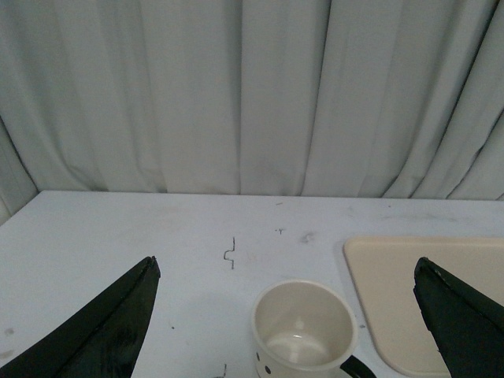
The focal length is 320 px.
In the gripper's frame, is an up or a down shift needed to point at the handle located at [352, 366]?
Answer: down
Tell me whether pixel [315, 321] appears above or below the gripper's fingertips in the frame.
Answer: below
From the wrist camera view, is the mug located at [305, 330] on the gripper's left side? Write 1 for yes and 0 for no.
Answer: 0
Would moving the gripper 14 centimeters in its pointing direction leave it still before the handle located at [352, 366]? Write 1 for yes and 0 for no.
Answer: 0
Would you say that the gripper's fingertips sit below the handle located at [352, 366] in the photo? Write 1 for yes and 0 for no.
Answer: 0
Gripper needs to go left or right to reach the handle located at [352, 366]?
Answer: right
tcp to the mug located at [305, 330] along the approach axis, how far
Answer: around 0.151 meters
